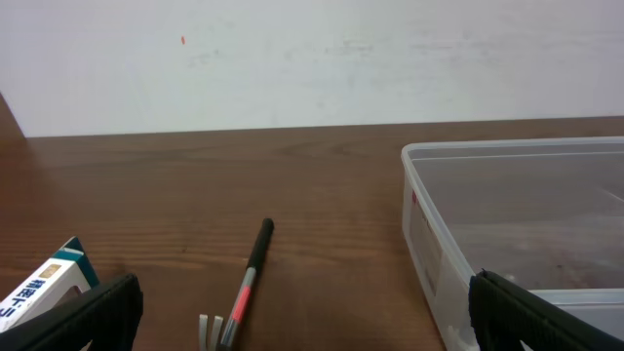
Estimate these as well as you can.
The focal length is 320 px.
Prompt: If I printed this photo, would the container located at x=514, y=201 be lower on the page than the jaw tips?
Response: no

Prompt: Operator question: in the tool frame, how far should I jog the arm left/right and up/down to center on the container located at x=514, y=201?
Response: 22.5 centimeters right, 10.8 centimeters down

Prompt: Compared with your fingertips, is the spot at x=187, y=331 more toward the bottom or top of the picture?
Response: bottom

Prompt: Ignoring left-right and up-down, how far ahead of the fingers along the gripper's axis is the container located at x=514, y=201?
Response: 23.4 centimeters

